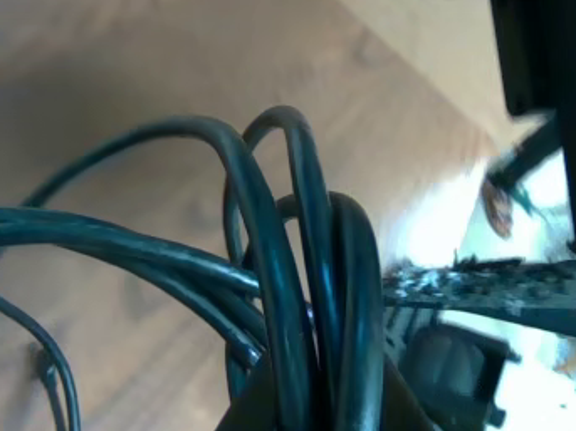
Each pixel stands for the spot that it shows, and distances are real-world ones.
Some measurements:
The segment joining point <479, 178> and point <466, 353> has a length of 19 inches.
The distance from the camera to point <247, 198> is 4 inches.
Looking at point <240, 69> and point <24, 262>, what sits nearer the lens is point <24, 262>.
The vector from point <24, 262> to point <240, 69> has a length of 13 inches.
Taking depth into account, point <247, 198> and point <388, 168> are 23 inches apart.
